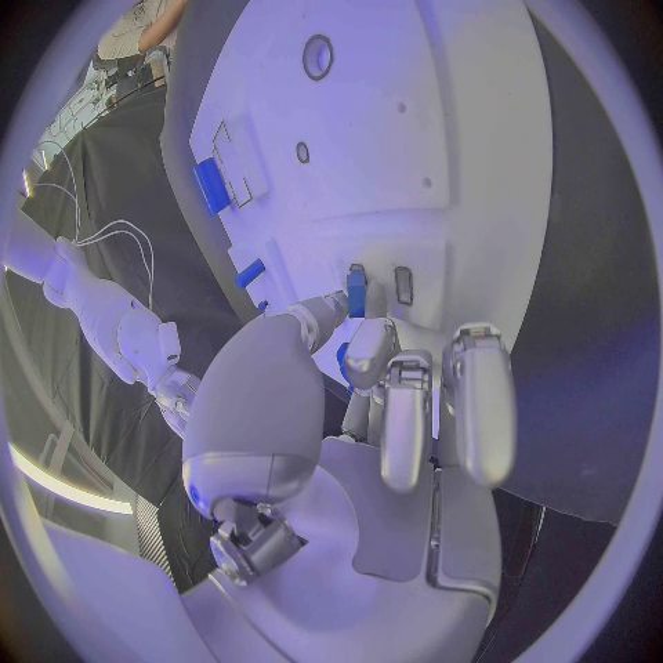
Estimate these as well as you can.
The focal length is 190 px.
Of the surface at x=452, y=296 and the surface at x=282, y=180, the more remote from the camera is the surface at x=282, y=180.
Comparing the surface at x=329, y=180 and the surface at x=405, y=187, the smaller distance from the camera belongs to the surface at x=405, y=187.
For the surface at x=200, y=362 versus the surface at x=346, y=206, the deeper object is the surface at x=200, y=362.
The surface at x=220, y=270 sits 469 mm from the camera.
